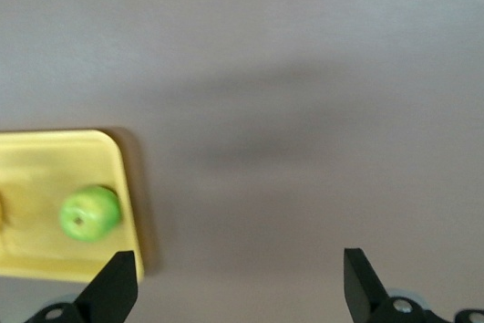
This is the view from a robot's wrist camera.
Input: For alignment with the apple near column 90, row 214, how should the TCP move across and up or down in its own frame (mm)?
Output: Go 238 mm to the left and 107 mm down.
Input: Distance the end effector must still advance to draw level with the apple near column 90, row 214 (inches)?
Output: Looks like 13.3 in.
